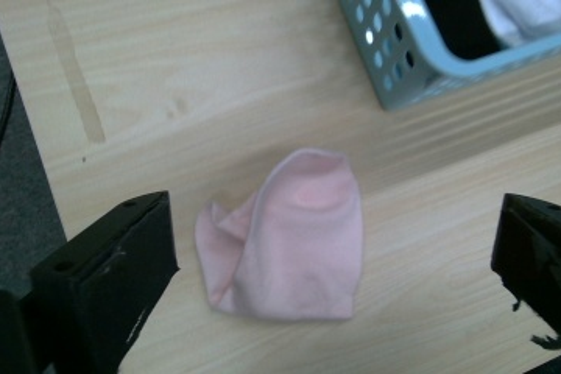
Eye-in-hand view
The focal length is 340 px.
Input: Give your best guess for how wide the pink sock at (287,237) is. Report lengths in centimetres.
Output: Around 9.9 centimetres across.
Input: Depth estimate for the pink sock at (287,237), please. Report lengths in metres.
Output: The camera is 0.188 metres from the pink sock at (287,237).
